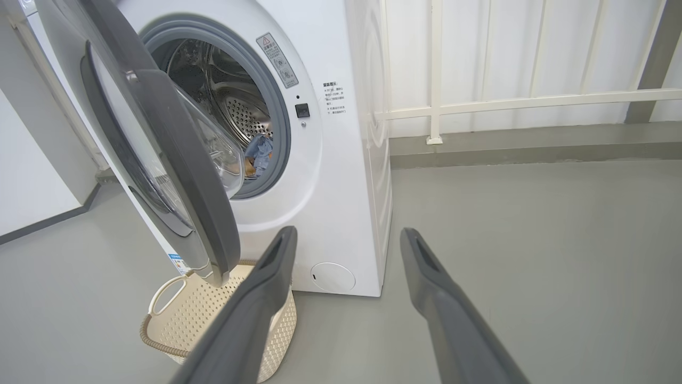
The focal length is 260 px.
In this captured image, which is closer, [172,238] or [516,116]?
[172,238]

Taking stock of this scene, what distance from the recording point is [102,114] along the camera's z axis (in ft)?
1.530

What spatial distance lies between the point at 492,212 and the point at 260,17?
789mm

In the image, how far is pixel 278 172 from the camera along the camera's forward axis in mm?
490

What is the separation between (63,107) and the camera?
1241mm

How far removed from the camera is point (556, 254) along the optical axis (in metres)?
0.615

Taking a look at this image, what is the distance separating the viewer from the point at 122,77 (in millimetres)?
202

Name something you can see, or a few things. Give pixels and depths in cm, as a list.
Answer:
- door [176, 176]: 22.9 cm
- basket [181, 320]: 56.9 cm
- white railing [437, 101]: 100.3 cm

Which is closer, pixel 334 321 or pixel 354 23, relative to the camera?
pixel 354 23

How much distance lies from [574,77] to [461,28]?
1.532 ft

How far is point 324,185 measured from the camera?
0.460m

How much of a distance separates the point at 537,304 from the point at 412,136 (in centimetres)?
77.9

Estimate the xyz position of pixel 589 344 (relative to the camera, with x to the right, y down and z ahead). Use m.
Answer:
(0.432, 0.266, 0.430)

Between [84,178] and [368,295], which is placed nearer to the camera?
[368,295]

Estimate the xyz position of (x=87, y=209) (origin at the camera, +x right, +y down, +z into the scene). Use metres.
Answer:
(-1.245, 0.093, 1.252)

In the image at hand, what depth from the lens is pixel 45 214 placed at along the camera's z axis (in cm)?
119.9

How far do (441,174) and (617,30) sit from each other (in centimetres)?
77.3

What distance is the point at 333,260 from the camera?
1.798 ft
